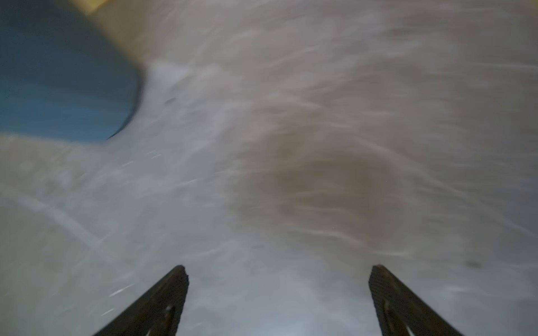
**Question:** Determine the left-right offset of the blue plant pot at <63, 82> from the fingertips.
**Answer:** The left-right offset of the blue plant pot at <63, 82> with respect to the end effector is 153 millimetres left.

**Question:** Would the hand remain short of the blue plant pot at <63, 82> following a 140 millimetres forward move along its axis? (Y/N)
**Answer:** N

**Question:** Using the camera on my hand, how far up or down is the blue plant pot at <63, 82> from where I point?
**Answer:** In the tool frame, the up-or-down offset from the tool line to the blue plant pot at <63, 82> is 79 millimetres up.

